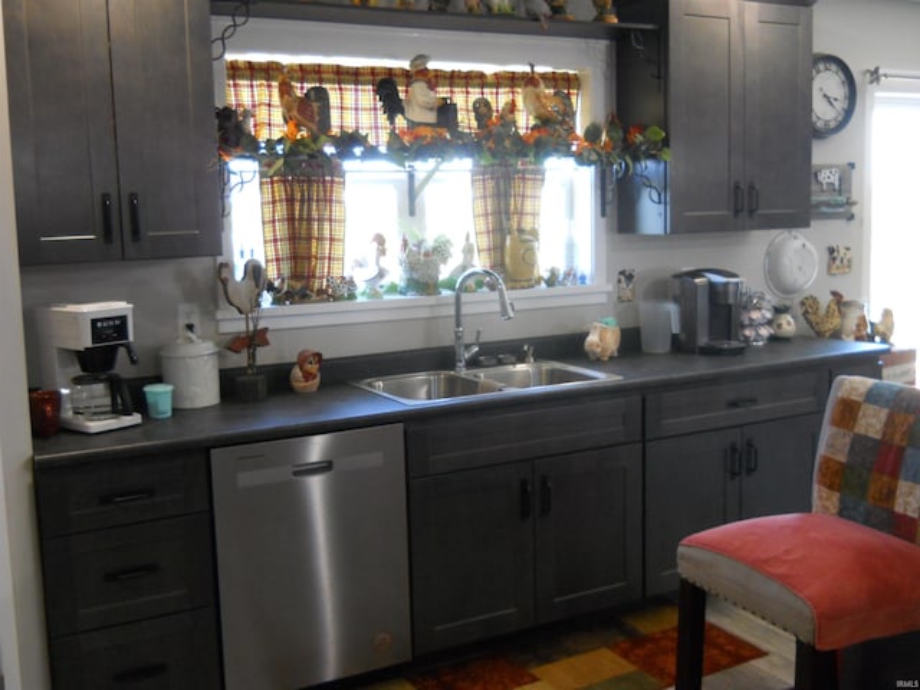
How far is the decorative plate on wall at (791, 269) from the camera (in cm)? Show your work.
Edges: (791, 231), (791, 299)
Physical size ~ 30.6 cm
Size in pixels = 299 - 231 = 68 px
Focal length ~ 960 px
Depth = focal length * physical size / size in pixels = 960 * 30.6 / 68 = 432.0 cm
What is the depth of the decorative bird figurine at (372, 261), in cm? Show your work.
Edges: (374, 233), (375, 297)
Physical size ~ 23.6 cm
Size in pixels = sqrt((375 - 374)**2 + (297 - 233)**2) = 64 px
Depth = focal length * physical size / size in pixels = 960 * 23.6 / 64 = 354.0 cm
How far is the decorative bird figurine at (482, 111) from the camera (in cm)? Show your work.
Edges: (479, 97), (487, 127)
Physical size ~ 11.5 cm
Size in pixels = sqrt((487 - 479)**2 + (127 - 97)**2) = 31 px
Depth = focal length * physical size / size in pixels = 960 * 11.5 / 31 = 356.1 cm
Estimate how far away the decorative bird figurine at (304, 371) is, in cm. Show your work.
Edges: (306, 349), (306, 392)
Physical size ~ 14.3 cm
Size in pixels = 392 - 349 = 43 px
Depth = focal length * physical size / size in pixels = 960 * 14.3 / 43 = 319.3 cm
